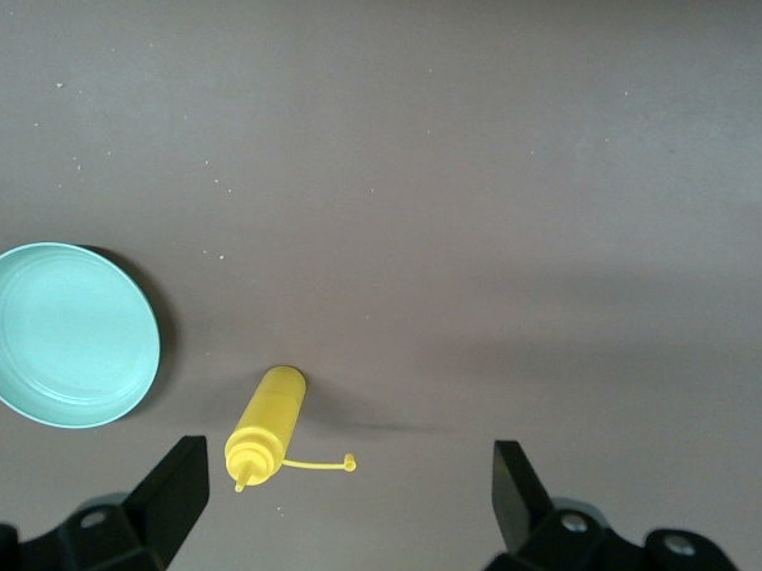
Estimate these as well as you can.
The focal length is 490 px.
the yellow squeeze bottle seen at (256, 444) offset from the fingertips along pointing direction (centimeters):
21.0
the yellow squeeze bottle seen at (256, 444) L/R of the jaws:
left
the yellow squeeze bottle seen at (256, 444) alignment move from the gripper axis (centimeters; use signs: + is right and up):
(-9.1, -10.2)
